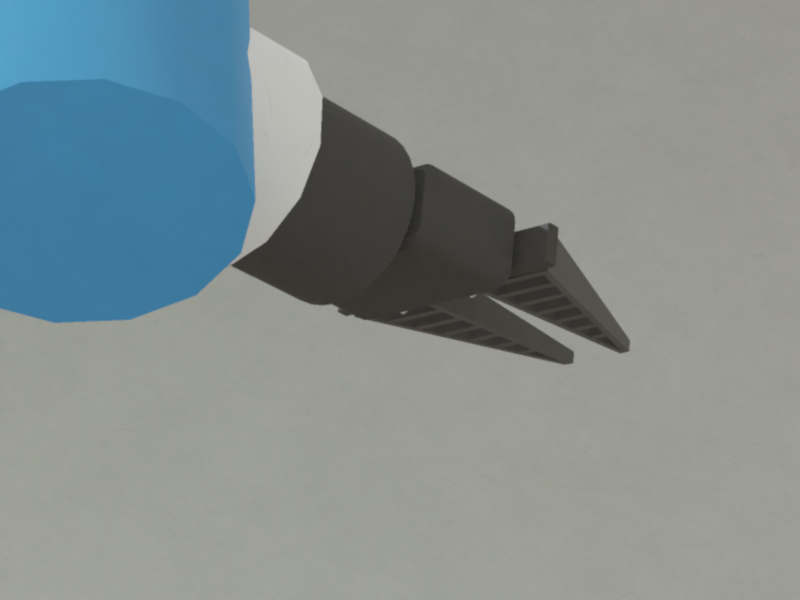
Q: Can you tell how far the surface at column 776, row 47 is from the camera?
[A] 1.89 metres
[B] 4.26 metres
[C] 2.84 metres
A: C
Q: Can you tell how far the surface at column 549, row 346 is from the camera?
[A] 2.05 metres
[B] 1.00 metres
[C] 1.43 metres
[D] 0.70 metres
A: B
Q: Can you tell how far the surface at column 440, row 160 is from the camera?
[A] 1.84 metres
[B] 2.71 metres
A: B
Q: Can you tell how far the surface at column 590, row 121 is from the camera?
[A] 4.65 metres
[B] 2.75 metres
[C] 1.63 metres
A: B
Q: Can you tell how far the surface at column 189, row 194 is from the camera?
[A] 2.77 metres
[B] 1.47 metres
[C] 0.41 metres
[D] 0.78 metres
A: D
